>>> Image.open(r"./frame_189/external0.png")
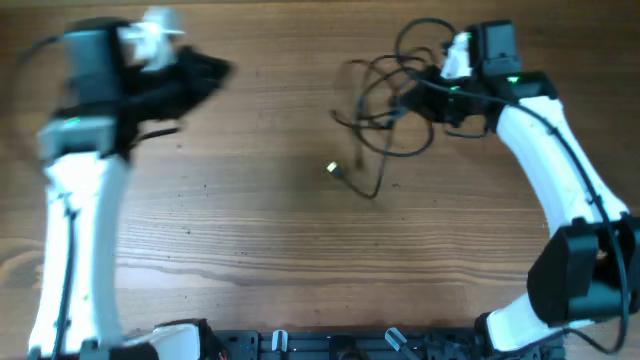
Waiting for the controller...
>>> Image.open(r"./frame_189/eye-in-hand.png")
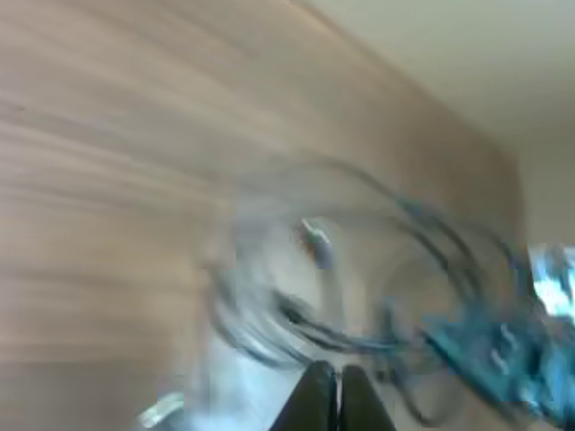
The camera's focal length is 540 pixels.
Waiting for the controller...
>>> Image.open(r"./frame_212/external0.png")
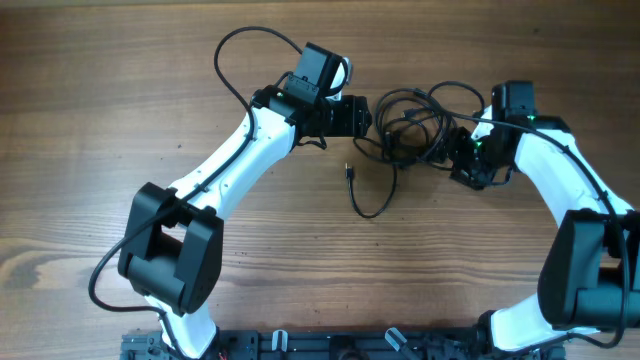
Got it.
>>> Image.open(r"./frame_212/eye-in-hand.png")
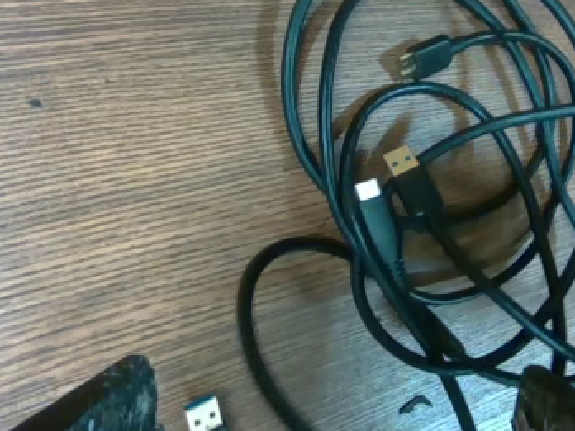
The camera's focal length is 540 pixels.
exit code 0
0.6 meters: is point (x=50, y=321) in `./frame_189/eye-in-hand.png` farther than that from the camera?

No

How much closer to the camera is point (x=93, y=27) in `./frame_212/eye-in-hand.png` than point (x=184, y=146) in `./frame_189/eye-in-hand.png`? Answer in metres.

0.270 meters

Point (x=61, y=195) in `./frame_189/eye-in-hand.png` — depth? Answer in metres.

0.387 meters

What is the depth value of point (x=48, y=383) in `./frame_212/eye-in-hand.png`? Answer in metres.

0.193 meters

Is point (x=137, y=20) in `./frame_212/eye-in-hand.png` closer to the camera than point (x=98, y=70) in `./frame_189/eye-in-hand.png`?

Yes

